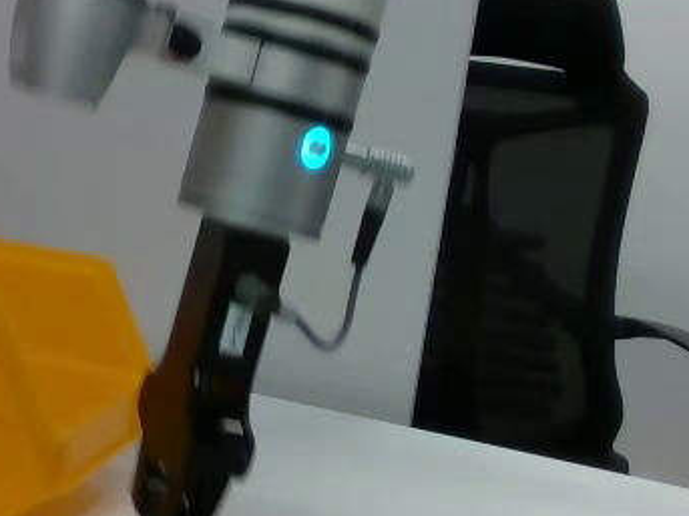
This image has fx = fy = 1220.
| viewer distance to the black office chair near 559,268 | 190.4 cm |
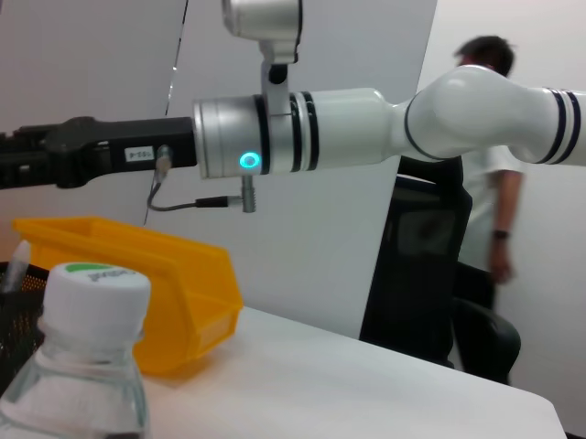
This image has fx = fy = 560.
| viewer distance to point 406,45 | 85.7 cm |
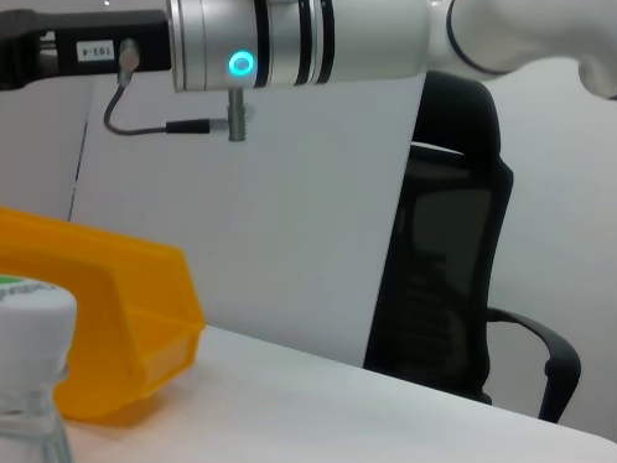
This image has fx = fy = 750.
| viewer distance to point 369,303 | 89.3 cm |
